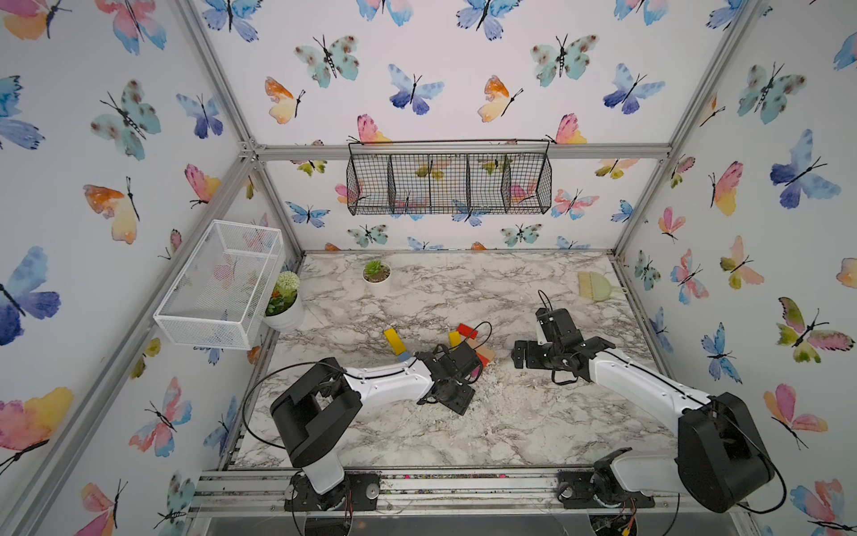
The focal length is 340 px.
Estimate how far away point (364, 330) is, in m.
1.027
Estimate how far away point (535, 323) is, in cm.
103.7
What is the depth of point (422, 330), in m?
1.027
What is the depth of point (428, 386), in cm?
59.9
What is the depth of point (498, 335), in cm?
101.4
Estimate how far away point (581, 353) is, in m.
0.622
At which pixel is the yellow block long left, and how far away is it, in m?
(399, 348), 0.983 m
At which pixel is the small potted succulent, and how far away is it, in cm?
(376, 274), 105.8 cm
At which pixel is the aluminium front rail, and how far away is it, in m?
(530, 488), 0.763 m
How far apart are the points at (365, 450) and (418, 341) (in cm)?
31.8
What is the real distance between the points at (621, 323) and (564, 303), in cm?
17.7
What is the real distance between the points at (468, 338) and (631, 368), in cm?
49.9
